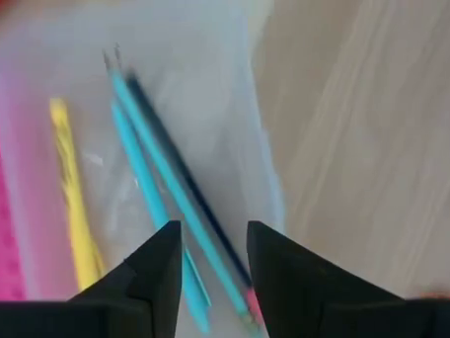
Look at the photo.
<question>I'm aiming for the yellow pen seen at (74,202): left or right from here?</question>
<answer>Left, I think.</answer>
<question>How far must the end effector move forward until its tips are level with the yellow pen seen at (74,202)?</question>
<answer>Around 3 in to go.</answer>
